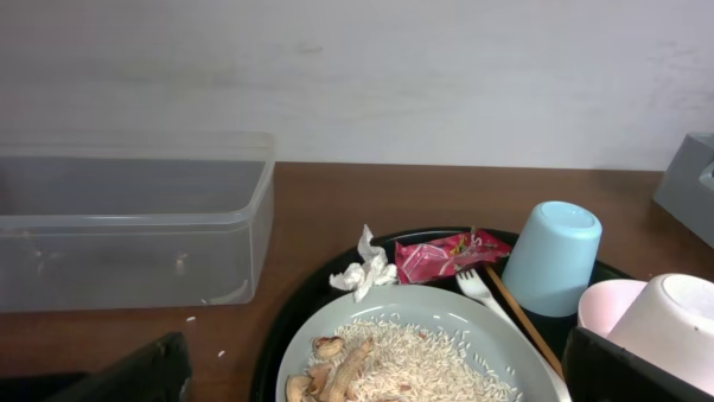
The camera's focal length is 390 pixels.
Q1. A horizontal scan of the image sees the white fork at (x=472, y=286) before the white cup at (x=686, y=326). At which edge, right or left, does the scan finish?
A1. right

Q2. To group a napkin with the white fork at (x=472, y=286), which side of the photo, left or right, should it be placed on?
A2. right

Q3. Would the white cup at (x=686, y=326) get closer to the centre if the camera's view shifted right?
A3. yes

